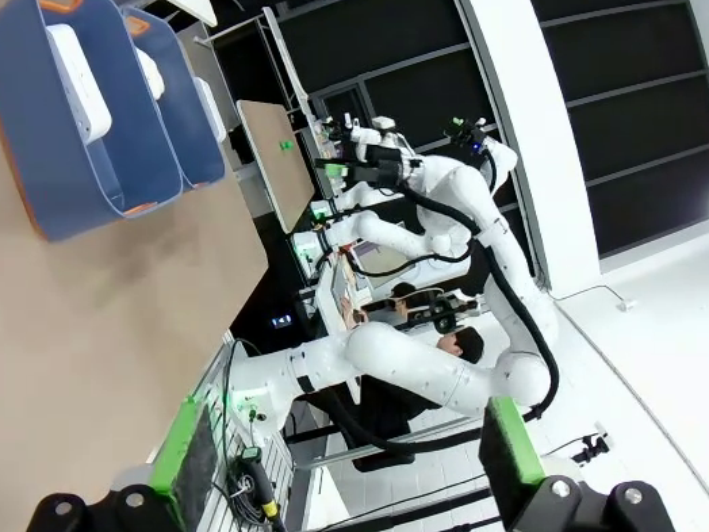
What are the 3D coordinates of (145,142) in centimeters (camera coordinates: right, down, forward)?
(-25.8, -15.4, 56.0)

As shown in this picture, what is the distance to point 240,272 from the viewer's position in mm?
952

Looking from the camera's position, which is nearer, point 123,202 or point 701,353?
point 123,202

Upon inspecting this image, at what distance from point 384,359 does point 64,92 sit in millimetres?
757

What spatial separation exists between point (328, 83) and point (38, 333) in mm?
4265

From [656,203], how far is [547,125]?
137.3cm

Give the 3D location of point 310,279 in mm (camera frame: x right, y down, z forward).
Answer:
(-194, 60, 2169)

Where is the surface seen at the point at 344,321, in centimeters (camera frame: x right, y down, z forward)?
(-4.9, 27.3, 240.9)

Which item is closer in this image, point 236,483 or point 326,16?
point 236,483

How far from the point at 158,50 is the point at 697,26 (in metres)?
5.06

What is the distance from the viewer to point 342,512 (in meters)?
1.43

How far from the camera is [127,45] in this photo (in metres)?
0.53

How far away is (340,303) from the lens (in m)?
2.51

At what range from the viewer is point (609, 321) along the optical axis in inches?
142.54

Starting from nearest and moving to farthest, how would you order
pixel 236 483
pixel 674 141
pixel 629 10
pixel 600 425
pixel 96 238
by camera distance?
1. pixel 96 238
2. pixel 236 483
3. pixel 600 425
4. pixel 629 10
5. pixel 674 141

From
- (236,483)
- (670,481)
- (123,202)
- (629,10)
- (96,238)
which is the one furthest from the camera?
(629,10)

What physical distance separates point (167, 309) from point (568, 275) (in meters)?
4.36

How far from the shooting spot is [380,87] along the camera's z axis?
427.7 cm

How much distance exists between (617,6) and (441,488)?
421.8 centimetres

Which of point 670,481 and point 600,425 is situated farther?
point 600,425

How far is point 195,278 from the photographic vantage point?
2.440ft

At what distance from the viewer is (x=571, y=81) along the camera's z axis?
3.85 metres

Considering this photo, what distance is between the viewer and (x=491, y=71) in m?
3.96
